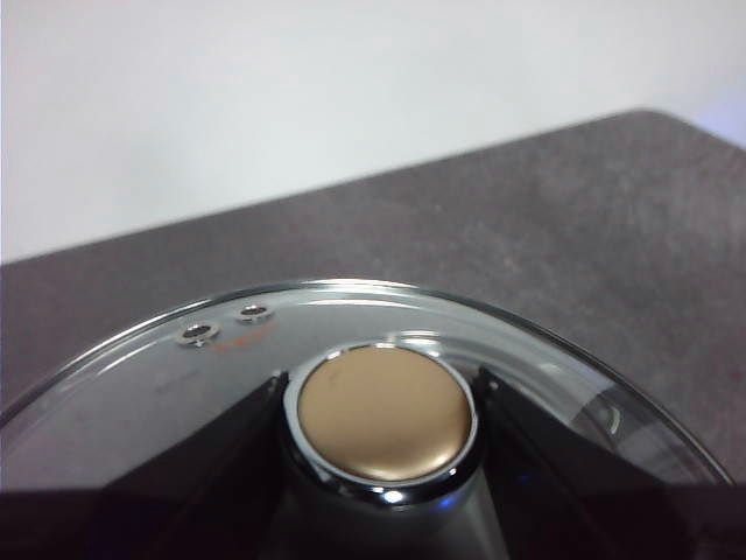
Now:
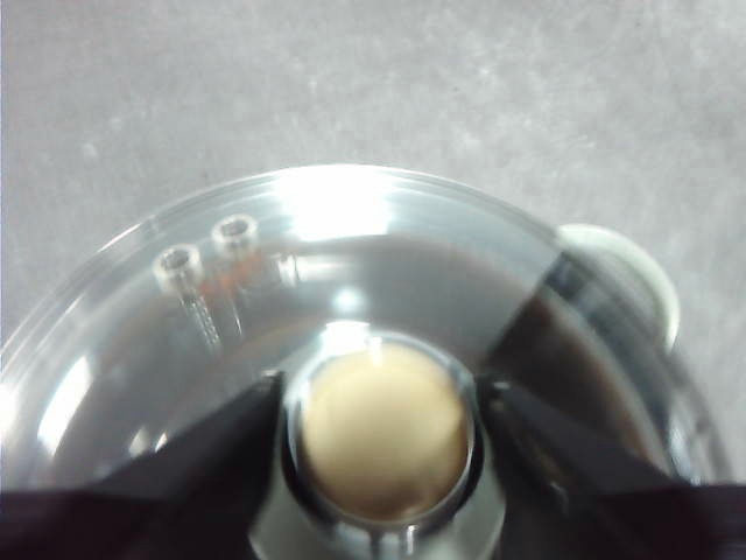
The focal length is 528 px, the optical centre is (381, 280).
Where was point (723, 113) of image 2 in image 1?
[692, 289]
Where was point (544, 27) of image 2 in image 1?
[551, 232]
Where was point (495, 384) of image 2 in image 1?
on the gripper
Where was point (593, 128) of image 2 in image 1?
[591, 302]
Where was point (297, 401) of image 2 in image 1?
moved
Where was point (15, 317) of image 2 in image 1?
hidden
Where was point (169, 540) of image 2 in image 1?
on the gripper
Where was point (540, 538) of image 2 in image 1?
on the gripper
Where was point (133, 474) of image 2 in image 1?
on the gripper
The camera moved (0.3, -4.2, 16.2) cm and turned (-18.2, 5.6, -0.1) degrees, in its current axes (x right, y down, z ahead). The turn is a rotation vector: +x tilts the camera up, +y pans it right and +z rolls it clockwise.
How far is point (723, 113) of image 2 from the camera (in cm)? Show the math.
Match in image 1: (692, 289)
Lens distortion: small
Corrected for the turn = (692, 289) rotated by (18.2, -5.6, 0.1) degrees = (638, 121)
Parallax in x = 638 - 723 = -85 px
Pixels from centre = 638 - 381 = 257 px
Depth = (focal length × move right - pixels from centre × move ahead) / parallax = (528 × 0.3 - 257 × 16.2) / (-85) = (158.4 - 4163.4) / (-85) = -4005 / (-85) = 47.1 cm
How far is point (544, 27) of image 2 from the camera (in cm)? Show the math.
Match in image 1: (551, 232)
Lens distortion: small
Corrected for the turn = (551, 232) rotated by (18.2, -5.6, 0.1) degrees = (507, 56)
Parallax in x = 507 - 544 = -37 px
Pixels from centre = 507 - 381 = 126 px
Depth = (focal length × move right - pixels from centre × move ahead) / parallax = (528 × 0.3 - 126 × 16.2) / (-37) = (158.4 - 2041.2) / (-37) = -1882.8 / (-37) = 50.9 cm
